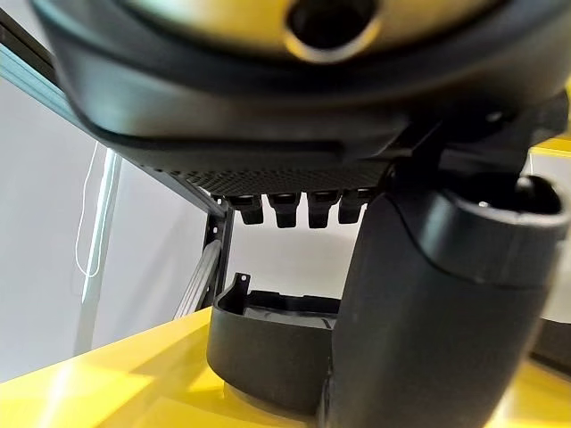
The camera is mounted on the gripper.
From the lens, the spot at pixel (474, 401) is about 6.3 cm away.
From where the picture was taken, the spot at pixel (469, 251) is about 5.5 cm away.
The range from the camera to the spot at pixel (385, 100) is 5.3 cm.
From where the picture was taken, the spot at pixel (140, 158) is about 6.5 cm away.
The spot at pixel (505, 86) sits 5.1 cm from the camera.
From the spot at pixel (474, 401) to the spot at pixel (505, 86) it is 6.8 cm.
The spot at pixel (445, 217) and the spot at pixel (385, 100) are 2.6 cm apart.
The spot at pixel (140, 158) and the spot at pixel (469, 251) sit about 7.6 cm from each other.
